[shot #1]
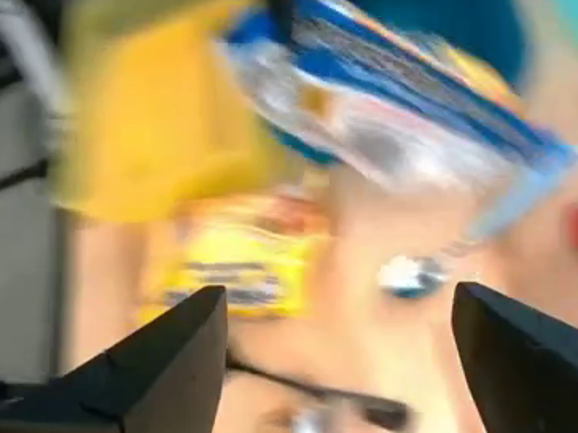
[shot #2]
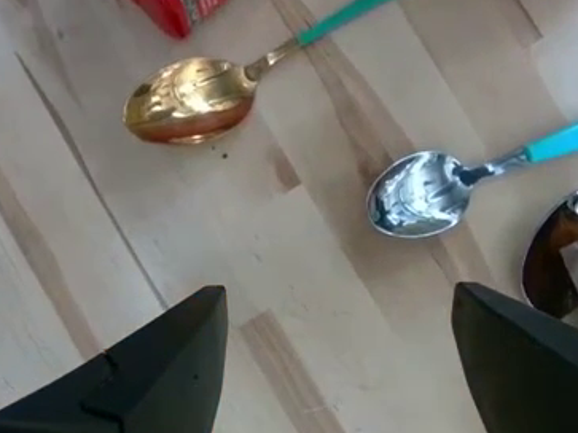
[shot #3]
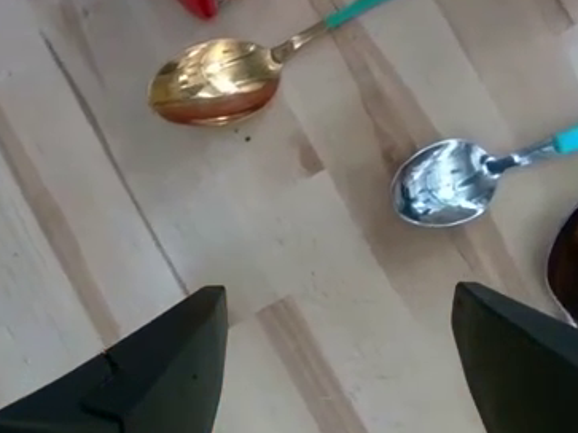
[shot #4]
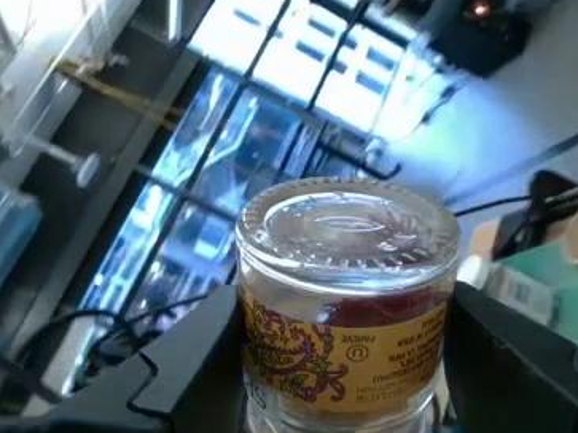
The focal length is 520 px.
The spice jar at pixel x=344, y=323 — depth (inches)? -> 3.3 inches
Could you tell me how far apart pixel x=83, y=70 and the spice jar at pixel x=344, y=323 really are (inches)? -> 158.6 inches
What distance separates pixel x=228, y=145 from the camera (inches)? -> 159.8 inches
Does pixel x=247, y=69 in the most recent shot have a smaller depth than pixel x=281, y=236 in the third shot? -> No
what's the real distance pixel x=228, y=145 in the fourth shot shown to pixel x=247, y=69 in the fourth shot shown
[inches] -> 26.3 inches
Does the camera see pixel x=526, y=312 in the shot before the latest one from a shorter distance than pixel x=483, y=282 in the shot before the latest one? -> Yes
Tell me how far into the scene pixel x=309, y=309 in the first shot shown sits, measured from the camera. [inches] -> 15.1 inches
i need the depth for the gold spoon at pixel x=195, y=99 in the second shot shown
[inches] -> 9.0 inches
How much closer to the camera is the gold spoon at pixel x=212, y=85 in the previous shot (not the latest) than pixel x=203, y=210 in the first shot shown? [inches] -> 7.1 inches
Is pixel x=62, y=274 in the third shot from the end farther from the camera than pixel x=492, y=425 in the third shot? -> Yes
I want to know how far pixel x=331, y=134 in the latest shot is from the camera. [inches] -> 169.4 inches
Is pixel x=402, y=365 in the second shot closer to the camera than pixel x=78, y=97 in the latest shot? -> Yes
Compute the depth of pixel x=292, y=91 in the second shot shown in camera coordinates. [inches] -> 10.0 inches
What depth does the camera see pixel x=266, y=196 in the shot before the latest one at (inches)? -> 9.7 inches
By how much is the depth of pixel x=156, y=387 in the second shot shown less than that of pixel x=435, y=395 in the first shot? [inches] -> 10.2 inches
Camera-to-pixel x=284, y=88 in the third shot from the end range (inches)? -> 10.0 inches
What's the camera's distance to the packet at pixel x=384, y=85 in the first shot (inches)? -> 7.2 inches
